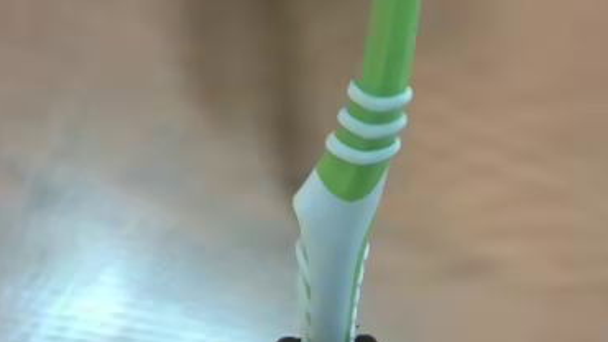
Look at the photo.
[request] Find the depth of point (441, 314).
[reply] 21.7 cm
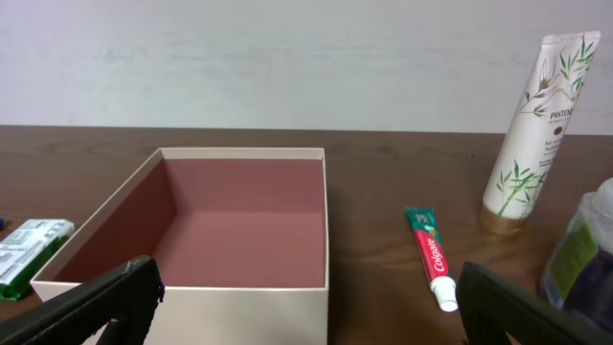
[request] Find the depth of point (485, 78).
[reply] 53.1 cm
